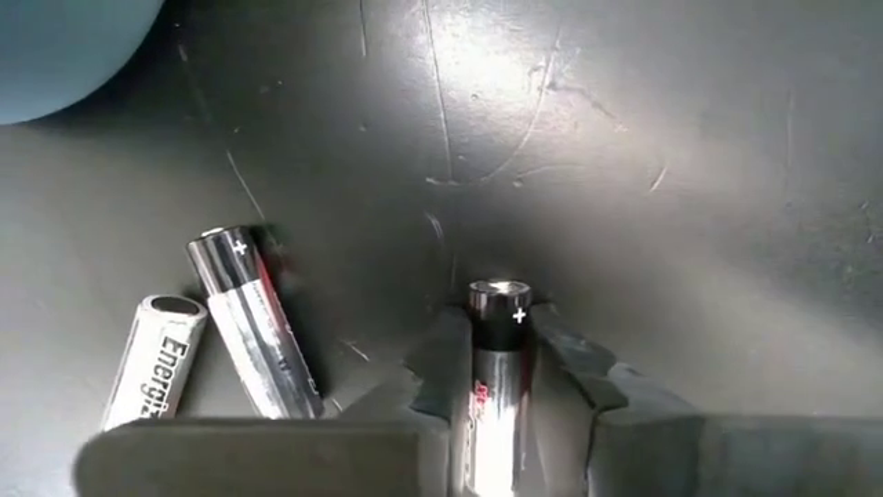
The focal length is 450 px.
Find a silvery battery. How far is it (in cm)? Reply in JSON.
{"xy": [170, 316], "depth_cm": 9.5}
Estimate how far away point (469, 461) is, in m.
0.098
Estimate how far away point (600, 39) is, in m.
0.093
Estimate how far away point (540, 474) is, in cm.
10.9
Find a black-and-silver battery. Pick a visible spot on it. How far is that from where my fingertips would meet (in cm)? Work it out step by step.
Where the fingertips would meet: at (490, 327), depth: about 10.9 cm
Black-and-silver battery: at (225, 257), depth: about 9.4 cm
Forward = object depth - fingertip depth = 9.4 - 10.9 = -1.5 cm
Right of the fingertips: about -5.7 cm
Down from the fingertips: about -1.7 cm
Total distance = sqrt(forward^2 + right^2 + down^2) = sqrt((-1.5)^2 + (-5.7)^2 + (-1.7)^2) = 6.1 cm
